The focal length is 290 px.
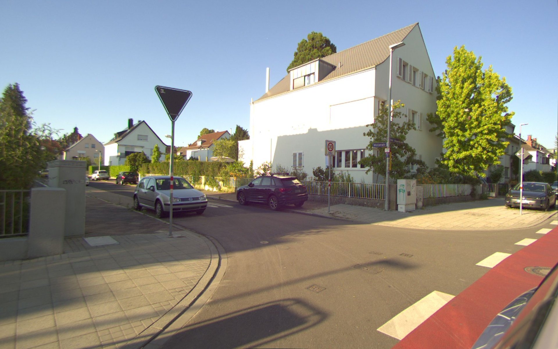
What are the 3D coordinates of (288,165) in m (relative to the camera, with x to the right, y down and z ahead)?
(1.00, -0.39, 22.17)

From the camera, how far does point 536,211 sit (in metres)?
13.9

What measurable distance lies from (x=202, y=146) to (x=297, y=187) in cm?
6423

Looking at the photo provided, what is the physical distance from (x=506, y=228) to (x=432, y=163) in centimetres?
1322

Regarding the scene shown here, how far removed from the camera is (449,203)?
15.8m

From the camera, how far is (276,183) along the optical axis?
13676mm

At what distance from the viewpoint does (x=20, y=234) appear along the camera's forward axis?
4.86 meters

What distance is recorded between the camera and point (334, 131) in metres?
18.8

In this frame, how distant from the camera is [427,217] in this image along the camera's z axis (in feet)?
37.0

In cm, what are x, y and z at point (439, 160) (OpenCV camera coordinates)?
(1276, -83, 2243)

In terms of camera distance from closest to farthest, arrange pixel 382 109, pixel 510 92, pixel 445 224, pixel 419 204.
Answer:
pixel 445 224, pixel 419 204, pixel 382 109, pixel 510 92

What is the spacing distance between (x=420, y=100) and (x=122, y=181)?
3110 centimetres

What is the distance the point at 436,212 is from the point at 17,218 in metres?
13.7

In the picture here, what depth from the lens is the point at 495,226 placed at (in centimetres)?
972

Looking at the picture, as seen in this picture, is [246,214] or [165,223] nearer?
[165,223]

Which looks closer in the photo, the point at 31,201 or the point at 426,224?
the point at 31,201

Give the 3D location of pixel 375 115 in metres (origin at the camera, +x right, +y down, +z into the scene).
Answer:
(5.83, -3.11, 16.78)

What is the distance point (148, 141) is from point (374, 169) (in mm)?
59687

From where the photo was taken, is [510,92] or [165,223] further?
[510,92]

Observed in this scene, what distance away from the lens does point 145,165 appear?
124ft

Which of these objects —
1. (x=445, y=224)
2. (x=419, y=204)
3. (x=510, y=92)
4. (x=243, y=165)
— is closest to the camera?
(x=445, y=224)

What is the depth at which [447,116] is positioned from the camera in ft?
65.7

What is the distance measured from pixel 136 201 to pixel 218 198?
6.59m
